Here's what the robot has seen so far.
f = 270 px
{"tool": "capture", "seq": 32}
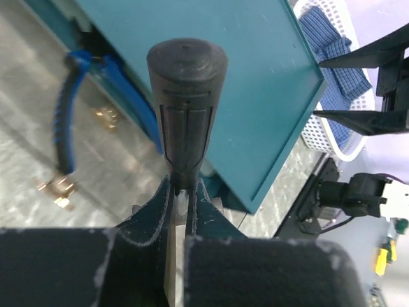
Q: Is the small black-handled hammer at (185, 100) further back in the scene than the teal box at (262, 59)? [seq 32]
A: no
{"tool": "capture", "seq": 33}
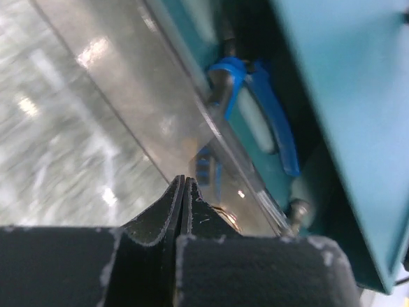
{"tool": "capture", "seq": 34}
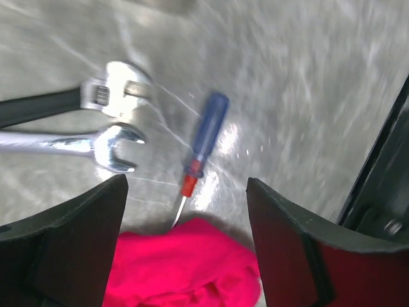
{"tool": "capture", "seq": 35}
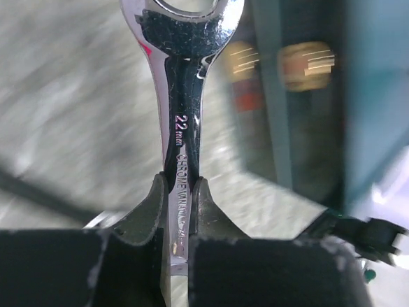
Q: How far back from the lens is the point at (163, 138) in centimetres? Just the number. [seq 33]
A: 26.1
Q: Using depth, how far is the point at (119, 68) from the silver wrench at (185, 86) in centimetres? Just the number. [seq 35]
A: 16.8
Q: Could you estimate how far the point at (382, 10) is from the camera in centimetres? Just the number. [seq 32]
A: 60.4
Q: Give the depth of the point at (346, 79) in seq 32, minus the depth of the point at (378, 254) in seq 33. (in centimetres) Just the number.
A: 44.2
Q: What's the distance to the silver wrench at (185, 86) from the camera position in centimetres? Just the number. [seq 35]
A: 11.5
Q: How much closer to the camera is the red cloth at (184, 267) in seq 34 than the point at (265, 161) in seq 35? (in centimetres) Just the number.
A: 8.7
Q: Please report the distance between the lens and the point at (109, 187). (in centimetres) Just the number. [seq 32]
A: 36.2
